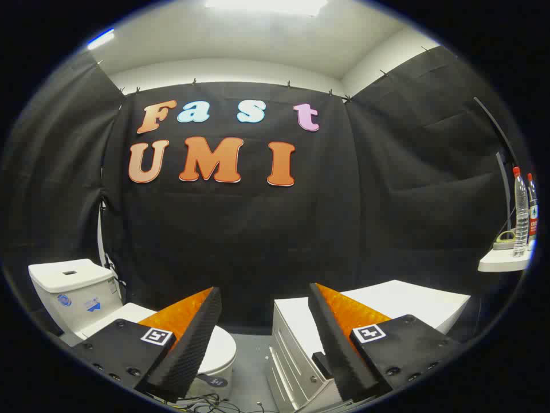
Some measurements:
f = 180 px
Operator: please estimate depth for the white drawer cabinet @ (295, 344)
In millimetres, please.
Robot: Roughly 293 millimetres.
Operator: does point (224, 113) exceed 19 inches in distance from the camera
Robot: Yes
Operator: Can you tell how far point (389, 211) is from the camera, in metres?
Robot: 0.934 metres.
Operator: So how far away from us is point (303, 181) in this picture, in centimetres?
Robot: It's about 113.9 centimetres away.
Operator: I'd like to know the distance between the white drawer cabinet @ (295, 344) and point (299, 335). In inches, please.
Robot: It comes to 1.1 inches.
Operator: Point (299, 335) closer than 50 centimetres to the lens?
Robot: Yes
